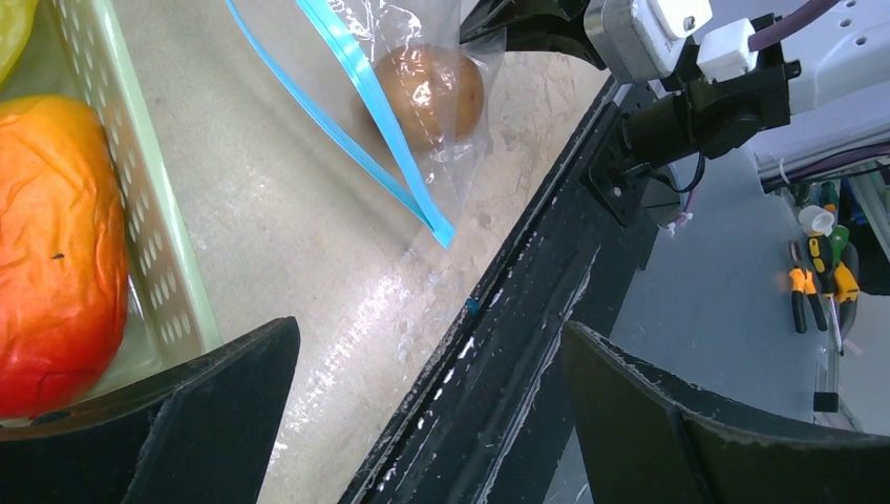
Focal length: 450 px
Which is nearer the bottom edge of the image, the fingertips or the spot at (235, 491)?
the spot at (235, 491)
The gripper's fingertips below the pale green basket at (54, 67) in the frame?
yes
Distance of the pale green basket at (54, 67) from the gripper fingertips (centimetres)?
20.6cm
